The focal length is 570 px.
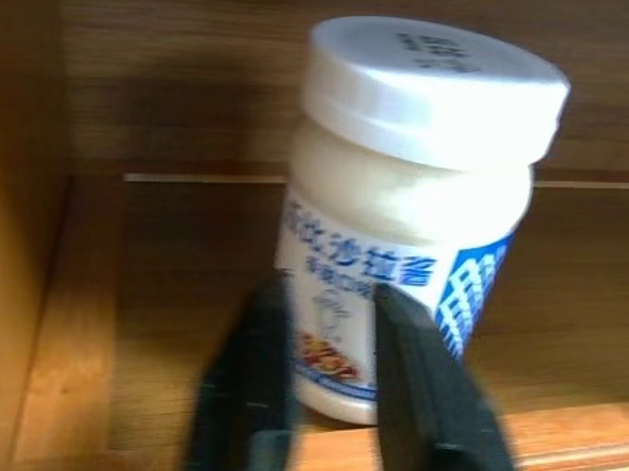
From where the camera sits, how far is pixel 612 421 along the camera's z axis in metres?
0.175

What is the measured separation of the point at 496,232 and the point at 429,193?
0.068ft

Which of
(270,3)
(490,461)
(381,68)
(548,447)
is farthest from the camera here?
(270,3)

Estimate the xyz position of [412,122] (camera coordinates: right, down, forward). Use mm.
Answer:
(19, -22, 110)

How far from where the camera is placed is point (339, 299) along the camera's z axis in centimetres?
13.4

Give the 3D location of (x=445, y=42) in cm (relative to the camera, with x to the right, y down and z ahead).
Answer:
(3.0, -4.5, 13.5)

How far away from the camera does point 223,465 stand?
0.071m

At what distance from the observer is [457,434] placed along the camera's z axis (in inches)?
2.91

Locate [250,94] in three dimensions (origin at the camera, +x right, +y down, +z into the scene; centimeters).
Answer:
(-2.8, -6.1, 25.0)

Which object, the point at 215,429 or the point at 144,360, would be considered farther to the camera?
the point at 144,360

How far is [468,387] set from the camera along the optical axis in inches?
3.22

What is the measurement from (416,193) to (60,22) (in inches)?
6.41

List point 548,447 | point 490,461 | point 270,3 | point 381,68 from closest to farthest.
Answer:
point 490,461 → point 381,68 → point 548,447 → point 270,3

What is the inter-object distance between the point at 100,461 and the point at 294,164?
0.281ft

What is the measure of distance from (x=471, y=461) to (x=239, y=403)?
0.031 metres

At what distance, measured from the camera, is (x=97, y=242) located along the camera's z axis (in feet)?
0.687

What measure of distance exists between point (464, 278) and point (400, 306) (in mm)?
35

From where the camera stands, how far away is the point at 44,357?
6.33 inches

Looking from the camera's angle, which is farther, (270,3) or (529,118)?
(270,3)

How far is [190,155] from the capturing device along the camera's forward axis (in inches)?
10.26

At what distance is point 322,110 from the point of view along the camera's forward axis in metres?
0.119

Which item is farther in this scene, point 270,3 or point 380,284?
point 270,3

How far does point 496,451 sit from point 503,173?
65 mm
